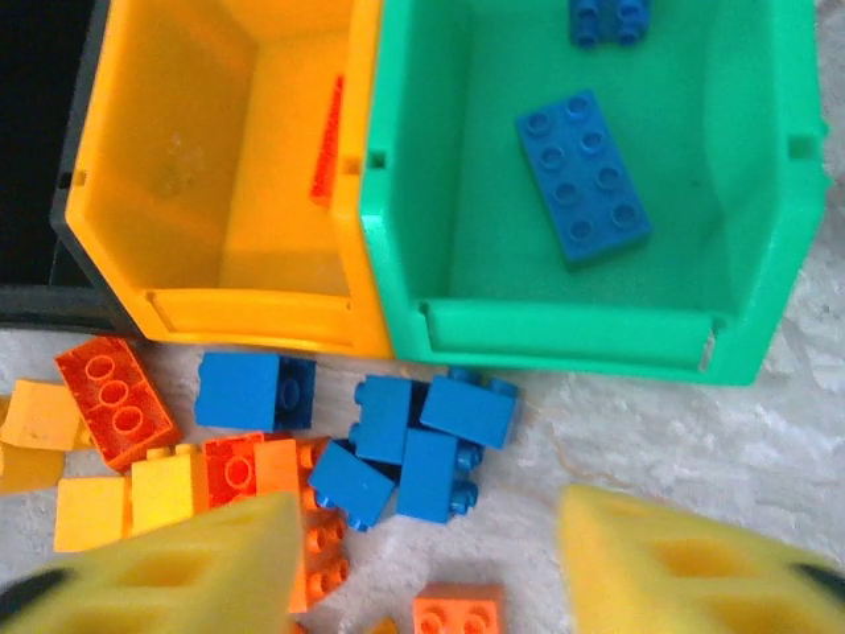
**Question:** gripper left or right of the green bin at 568,330? Format: JSON
**Answer:** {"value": "left"}

**Question:** Relative to the green bin at 568,330, tell me if the yellow-orange bin at 223,311 is right or left in the image. Format: JSON
**Answer:** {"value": "left"}

